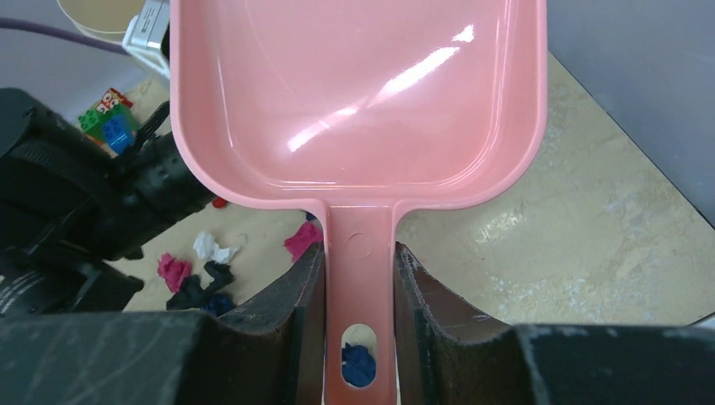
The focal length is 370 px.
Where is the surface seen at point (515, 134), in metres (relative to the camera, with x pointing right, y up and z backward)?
(0.059, 0.028, -0.142)

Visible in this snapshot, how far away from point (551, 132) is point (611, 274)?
0.177 meters

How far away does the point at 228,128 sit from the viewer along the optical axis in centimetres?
15.3

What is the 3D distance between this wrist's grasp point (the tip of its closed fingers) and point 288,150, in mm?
59

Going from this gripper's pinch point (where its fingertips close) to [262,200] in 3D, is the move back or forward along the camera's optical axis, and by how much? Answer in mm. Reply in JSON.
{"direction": "back", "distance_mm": 18}

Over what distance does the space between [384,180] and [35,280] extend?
0.216m

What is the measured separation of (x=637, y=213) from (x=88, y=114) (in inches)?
30.15

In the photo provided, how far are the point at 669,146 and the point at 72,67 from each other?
86.3cm

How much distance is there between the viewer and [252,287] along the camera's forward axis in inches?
19.09

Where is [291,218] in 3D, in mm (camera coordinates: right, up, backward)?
(-99, -15, -498)

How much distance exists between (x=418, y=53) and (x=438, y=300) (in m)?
0.109

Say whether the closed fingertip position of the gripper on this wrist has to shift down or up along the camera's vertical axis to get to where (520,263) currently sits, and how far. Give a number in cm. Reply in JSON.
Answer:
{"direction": "down", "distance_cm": 3.8}

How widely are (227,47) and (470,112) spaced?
0.105 m

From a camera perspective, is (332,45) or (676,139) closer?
(332,45)

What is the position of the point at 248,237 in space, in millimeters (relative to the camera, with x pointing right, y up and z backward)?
(-161, -41, -506)

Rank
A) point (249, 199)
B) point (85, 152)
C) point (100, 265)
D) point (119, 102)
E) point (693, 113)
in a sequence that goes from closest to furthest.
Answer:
point (249, 199), point (85, 152), point (100, 265), point (693, 113), point (119, 102)

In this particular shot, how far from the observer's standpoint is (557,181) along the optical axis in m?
0.428

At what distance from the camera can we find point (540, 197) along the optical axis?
428 millimetres

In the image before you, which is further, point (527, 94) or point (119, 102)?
point (119, 102)

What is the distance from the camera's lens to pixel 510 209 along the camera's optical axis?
1.419 ft

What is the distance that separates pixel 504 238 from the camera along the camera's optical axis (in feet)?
1.397

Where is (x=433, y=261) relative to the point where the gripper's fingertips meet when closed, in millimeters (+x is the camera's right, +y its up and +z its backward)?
(85, -39, -290)

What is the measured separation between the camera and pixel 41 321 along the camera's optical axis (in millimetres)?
34

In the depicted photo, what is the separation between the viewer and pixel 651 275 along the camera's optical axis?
38.1 cm

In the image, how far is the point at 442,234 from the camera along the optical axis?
17.48 inches

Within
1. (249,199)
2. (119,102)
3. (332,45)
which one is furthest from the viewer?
(119,102)

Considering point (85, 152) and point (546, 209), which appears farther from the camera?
point (546, 209)
